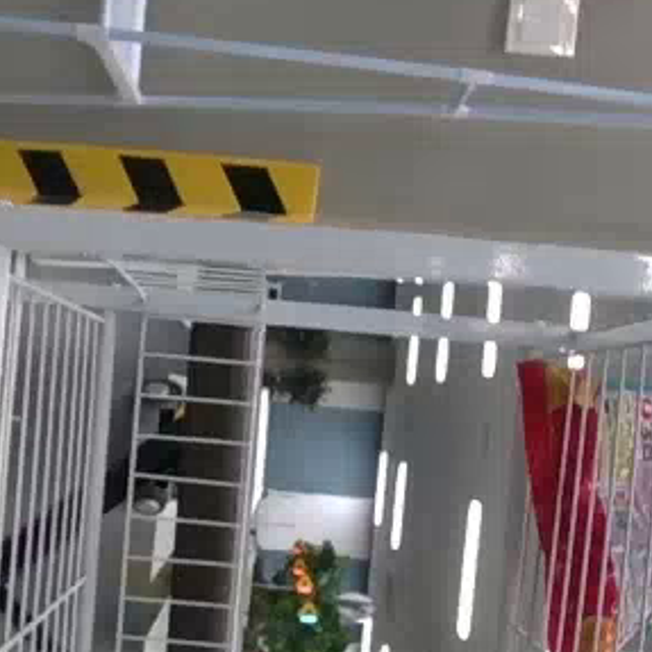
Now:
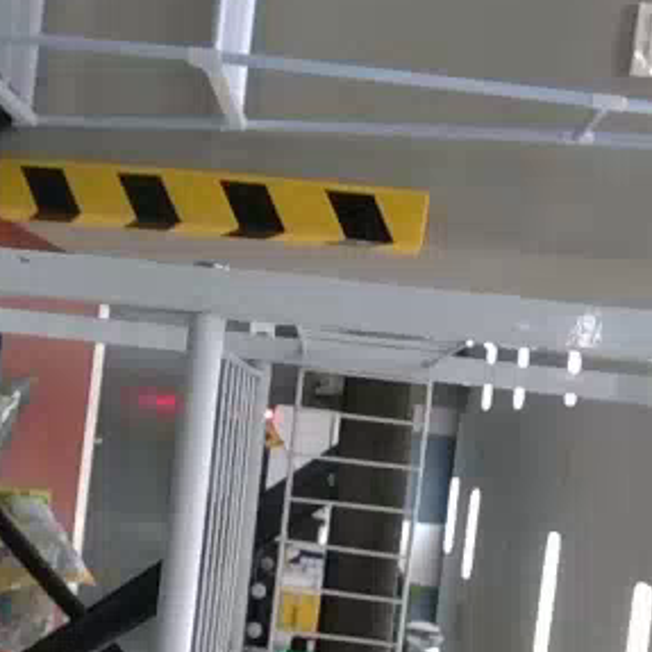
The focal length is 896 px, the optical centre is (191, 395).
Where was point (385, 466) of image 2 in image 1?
[223, 403]
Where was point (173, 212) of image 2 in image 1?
[74, 187]
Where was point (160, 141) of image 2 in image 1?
[58, 117]
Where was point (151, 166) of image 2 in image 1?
[51, 142]
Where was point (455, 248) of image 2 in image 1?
[345, 219]
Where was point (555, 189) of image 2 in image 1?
[437, 161]
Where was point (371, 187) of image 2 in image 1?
[264, 160]
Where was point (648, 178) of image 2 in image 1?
[522, 149]
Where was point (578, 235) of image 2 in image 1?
[459, 204]
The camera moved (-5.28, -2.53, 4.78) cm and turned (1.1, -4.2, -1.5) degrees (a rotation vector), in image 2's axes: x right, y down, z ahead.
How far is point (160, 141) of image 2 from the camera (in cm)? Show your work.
Match in image 1: (58, 117)
Lens distortion: small
Corrected for the turn = (58, 117) rotated by (-1.1, 4.2, 1.5) degrees = (132, 135)
Disparity in x = 132 − 160 = -28 px
Pixels from centre = 132 − 191 = -59 px
Depth = (focal length × move right − pixels from centre × move ahead) / disparity = (896 × (-5.28) − (-59) × 4.78) / (-28) = (-4730.88 − (-282.02)) / (-28) = -4448.86 / (-28) = 158.9 cm
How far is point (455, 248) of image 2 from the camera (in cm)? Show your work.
Match in image 1: (345, 219)
Lens distortion: small
Corrected for the turn = (345, 219) rotated by (-1.1, 4.2, 1.5) degrees = (417, 239)
Disparity in x = 417 − 455 = -38 px
Pixels from centre = 417 − 191 = 226 px
Depth = (focal length × move right − pixels from centre × move ahead) / disparity = (896 × (-5.28) − 226 × 4.78) / (-38) = (-4730.88 − 1080.28) / (-38) = -5811.16 / (-38) = 152.9 cm
